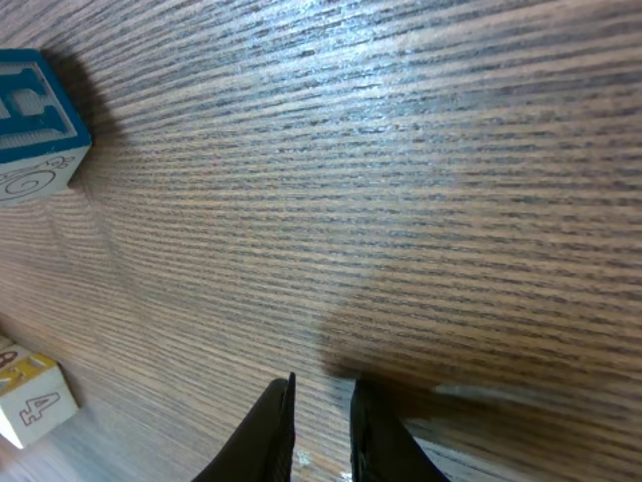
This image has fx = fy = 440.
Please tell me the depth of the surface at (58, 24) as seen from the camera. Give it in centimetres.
10.7cm
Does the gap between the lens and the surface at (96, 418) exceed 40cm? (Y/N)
N
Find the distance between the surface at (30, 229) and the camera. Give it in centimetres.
16.7cm
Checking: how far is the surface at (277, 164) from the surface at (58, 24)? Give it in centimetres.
7.3cm
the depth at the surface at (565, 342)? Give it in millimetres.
66mm
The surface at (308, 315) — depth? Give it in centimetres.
9.7cm
